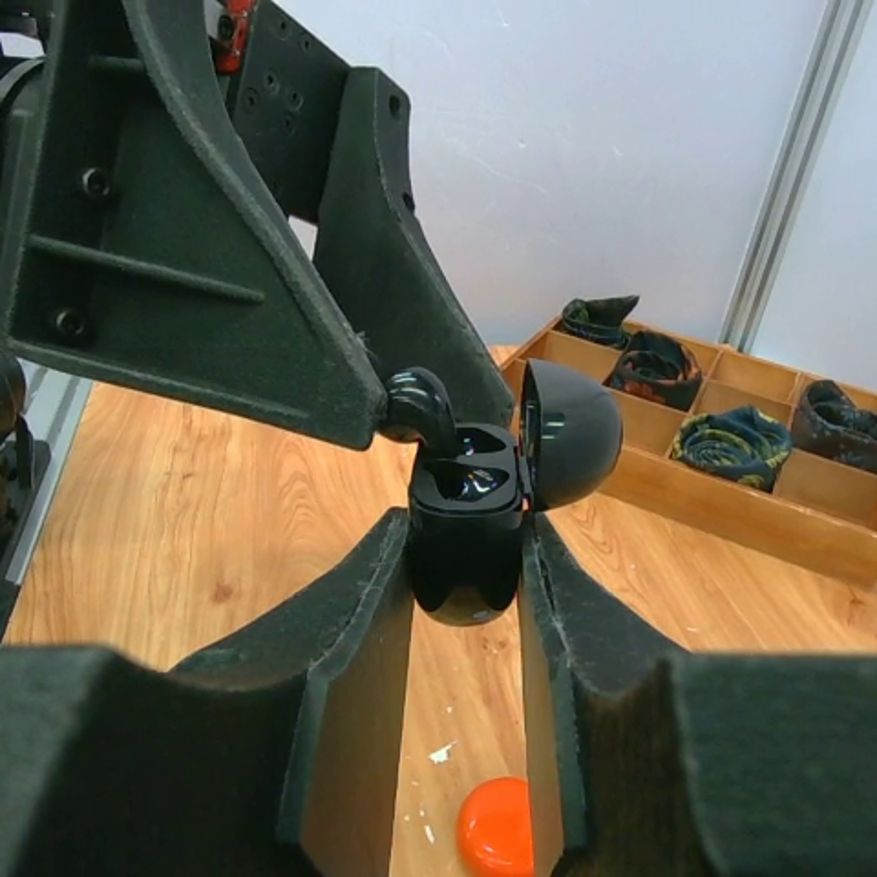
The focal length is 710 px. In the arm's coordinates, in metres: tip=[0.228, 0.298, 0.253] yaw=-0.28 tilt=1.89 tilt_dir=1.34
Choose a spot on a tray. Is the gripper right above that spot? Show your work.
Tray: at (826, 519)
Going straight down, the gripper lands at: (468, 527)
Gap right in the picture: about 0.279 m
Gap up in the picture: about 0.290 m
Picture right, in the arm's axes = (cos(yaw), sin(yaw)) = (cos(-0.28), sin(-0.28)) = (0.961, -0.276)
Picture up, in the arm's axes = (-sin(yaw), cos(yaw)) = (0.276, 0.961)
Move = gap right * picture right + gap up * picture up = 0.279 * (0.961, -0.276) + 0.290 * (0.276, 0.961) = (0.348, 0.202) m
Goal = tip + move = (0.228, 0.298) + (0.348, 0.202) = (0.576, 0.500) m
Distance to move = sqrt(0.348^2 + 0.202^2) = 0.402 m
Lined up (within 0.02 m)? 0.402 >= 0.02, so no
